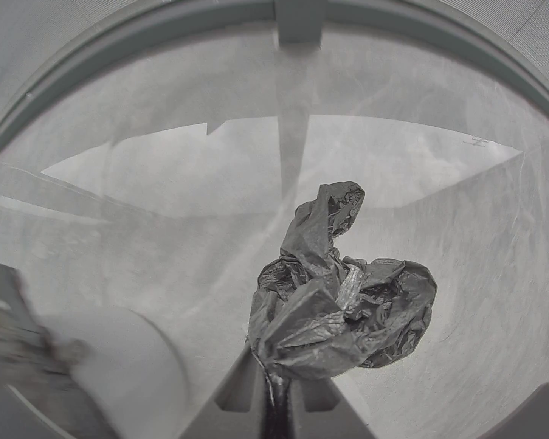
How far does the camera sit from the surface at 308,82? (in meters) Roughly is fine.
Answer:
0.24 meters
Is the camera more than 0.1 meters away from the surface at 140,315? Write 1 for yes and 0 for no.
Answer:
1
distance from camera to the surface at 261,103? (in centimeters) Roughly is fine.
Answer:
24 centimeters
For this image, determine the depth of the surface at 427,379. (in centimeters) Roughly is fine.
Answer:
17 centimeters
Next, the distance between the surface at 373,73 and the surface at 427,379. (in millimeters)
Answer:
440 millimeters
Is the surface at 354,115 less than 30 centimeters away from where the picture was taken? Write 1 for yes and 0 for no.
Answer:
1
